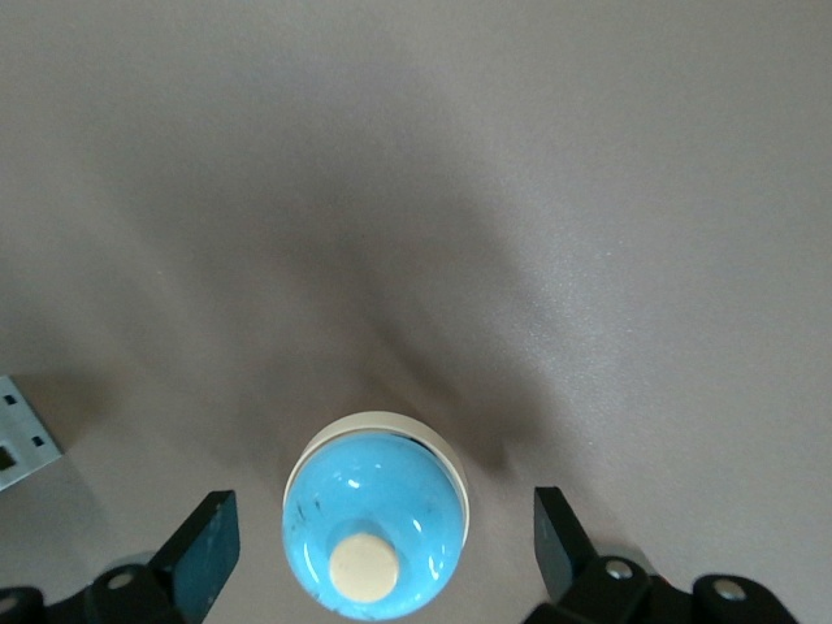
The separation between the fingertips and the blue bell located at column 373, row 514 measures 2.2cm.
